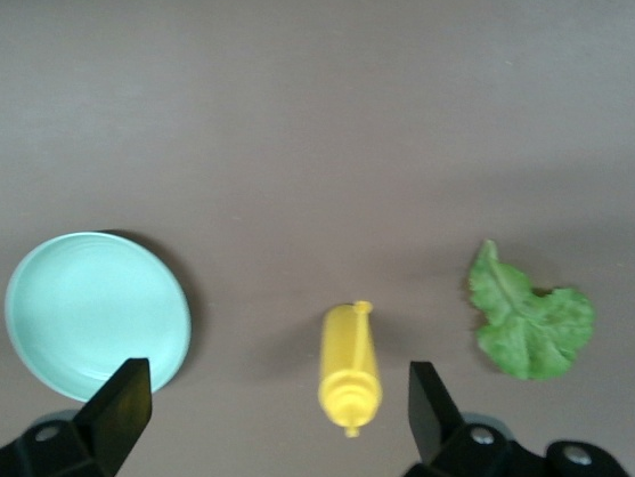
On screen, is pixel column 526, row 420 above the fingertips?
No

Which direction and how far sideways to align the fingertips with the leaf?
Right 9.8 inches

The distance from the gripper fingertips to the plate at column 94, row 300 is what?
15.8 inches

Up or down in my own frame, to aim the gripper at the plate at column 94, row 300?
Down

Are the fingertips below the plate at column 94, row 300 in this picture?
Yes

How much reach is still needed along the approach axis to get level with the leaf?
11.4 inches

